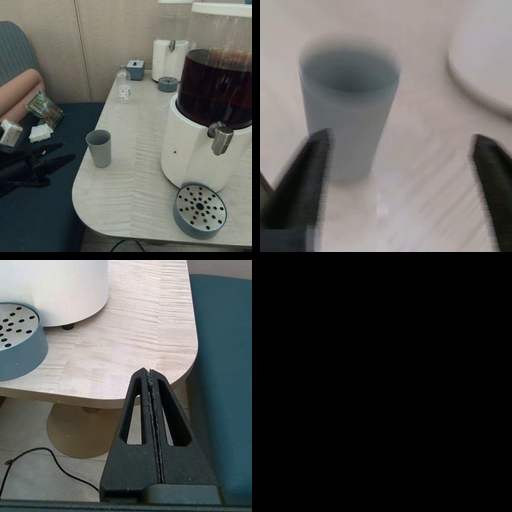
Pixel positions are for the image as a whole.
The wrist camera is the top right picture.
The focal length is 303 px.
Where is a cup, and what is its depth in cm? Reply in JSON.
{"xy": [349, 106], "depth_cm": 20.5}
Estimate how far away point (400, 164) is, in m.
0.317
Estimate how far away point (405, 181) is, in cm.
30.3
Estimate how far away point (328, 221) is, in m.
0.260
